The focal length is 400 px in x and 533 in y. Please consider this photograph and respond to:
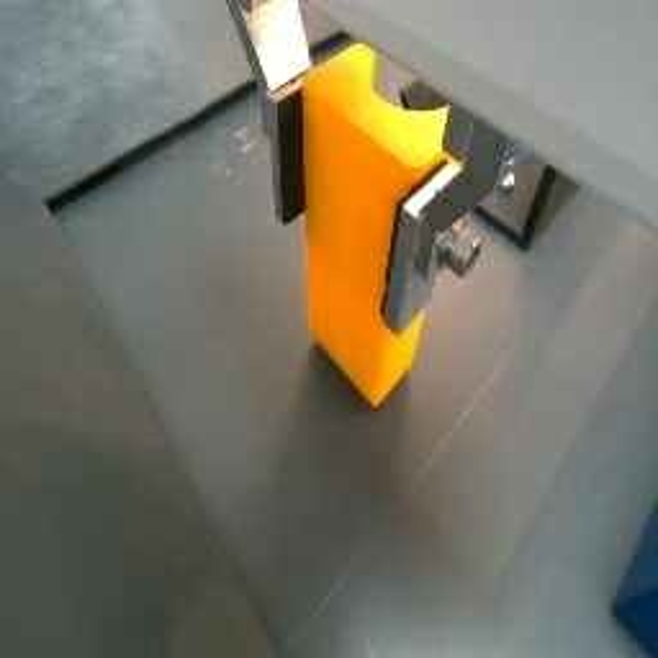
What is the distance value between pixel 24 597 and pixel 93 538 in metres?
0.023

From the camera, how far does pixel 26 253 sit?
20.7 centimetres

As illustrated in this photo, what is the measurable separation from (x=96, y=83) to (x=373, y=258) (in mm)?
242

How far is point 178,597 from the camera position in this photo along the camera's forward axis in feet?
0.425

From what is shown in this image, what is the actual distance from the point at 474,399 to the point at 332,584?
93 millimetres

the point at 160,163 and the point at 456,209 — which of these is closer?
the point at 456,209

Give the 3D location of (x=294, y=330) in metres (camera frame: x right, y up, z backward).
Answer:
(-0.014, 0.001, -0.217)

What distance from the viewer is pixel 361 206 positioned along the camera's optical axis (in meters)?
0.132

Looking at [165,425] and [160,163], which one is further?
[160,163]

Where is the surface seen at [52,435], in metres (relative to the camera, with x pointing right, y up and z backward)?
(-0.095, -0.027, -0.140)

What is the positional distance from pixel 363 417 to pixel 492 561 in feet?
0.228

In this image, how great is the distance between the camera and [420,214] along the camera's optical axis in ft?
0.356

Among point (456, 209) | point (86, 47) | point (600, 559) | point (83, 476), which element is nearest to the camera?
point (456, 209)

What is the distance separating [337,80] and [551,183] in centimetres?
14.4

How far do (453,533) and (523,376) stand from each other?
0.074 metres

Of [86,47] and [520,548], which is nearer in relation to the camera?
[520,548]

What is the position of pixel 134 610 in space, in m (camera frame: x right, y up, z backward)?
(-0.055, -0.062, -0.118)

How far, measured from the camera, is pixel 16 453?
0.418ft

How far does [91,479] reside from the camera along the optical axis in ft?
0.455

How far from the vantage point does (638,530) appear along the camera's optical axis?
0.165m

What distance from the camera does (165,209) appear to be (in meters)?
0.265

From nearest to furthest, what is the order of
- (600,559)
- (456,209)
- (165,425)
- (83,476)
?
1. (456,209)
2. (83,476)
3. (600,559)
4. (165,425)

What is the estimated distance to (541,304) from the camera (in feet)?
0.728
